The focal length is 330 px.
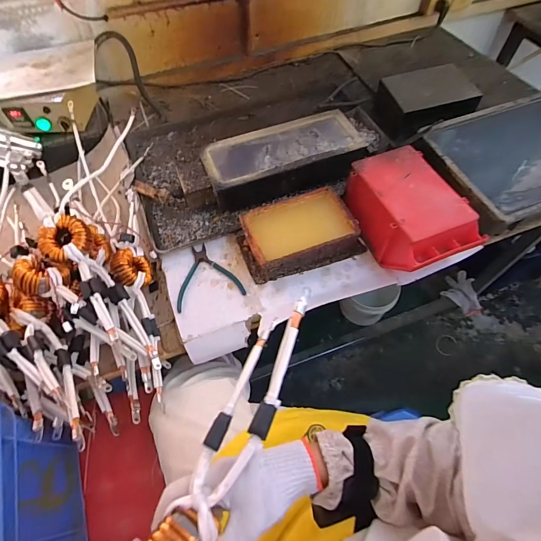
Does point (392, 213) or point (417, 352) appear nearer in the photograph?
point (392, 213)

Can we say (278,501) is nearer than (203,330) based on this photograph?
Yes

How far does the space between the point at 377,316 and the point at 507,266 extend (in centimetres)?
49.9

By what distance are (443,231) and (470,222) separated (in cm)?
5.5

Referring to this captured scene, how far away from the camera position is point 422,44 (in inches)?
44.58

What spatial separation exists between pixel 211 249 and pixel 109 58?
0.712 m

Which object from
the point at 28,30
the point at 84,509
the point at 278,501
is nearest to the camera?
the point at 278,501

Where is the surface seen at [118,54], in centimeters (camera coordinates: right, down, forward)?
(-43.9, -62.4, 95.5)

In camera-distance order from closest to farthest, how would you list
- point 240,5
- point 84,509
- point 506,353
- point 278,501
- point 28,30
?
1. point 278,501
2. point 84,509
3. point 28,30
4. point 240,5
5. point 506,353

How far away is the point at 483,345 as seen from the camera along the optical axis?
1.446m

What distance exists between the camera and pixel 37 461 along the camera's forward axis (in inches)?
19.07

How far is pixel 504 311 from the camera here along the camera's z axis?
1565 mm

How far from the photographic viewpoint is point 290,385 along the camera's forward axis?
4.478 ft

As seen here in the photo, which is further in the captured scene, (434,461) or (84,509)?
(84,509)

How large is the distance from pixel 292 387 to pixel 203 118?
1.041 metres

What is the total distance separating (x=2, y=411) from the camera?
16.88 inches

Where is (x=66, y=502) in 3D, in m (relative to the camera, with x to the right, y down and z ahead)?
(-0.314, 0.358, 0.510)

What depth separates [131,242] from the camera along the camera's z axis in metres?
0.632

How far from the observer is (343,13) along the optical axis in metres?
1.049

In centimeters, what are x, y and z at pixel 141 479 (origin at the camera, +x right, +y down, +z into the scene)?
(-22.4, 36.1, 57.3)

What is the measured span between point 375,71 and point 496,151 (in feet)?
2.138

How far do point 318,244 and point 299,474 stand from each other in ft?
1.232

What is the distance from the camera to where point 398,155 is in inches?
25.57
